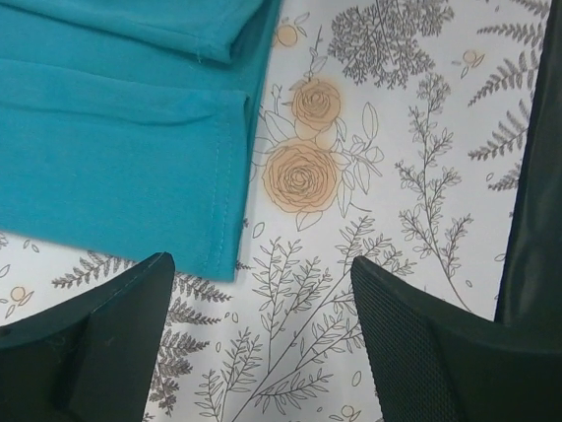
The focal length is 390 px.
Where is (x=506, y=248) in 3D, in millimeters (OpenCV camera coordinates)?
(118, 20, 205)

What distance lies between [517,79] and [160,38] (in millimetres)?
197

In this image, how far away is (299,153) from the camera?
0.680 feet

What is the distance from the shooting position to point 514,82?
218 mm

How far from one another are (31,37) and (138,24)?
0.06 metres

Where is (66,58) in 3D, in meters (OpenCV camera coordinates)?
(-0.118, -0.083, 0.205)

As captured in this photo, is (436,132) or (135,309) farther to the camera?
(436,132)

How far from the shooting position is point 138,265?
12.6 cm

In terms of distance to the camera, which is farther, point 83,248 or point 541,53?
point 541,53

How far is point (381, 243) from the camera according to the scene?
0.20m

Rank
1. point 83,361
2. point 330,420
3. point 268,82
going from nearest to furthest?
point 83,361, point 330,420, point 268,82

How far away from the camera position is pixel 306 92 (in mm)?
212

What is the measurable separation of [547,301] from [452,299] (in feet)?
0.16

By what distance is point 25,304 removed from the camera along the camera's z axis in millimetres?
191

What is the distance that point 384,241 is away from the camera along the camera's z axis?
0.20m

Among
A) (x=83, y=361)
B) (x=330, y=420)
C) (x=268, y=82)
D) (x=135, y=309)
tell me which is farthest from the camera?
(x=268, y=82)

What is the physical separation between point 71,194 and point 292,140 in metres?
0.12

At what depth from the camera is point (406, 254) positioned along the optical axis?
0.20 metres

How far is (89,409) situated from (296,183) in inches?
5.79

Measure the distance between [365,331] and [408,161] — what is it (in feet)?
0.37

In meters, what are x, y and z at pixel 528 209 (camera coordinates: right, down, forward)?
(0.131, -0.001, 0.209)

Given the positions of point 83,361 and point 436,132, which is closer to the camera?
point 83,361

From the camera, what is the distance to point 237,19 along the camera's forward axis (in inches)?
7.90
